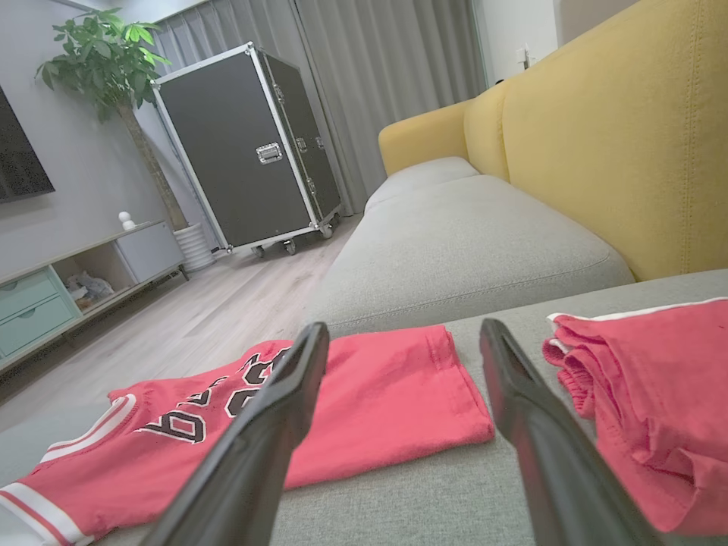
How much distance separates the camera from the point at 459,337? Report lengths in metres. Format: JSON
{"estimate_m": 0.366}
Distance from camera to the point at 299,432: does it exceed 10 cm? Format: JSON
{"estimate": false}
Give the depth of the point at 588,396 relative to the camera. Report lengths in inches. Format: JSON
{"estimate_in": 7.7}
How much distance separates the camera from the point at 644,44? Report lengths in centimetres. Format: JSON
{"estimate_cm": 46.1}
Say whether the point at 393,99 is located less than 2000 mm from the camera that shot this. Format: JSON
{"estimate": false}
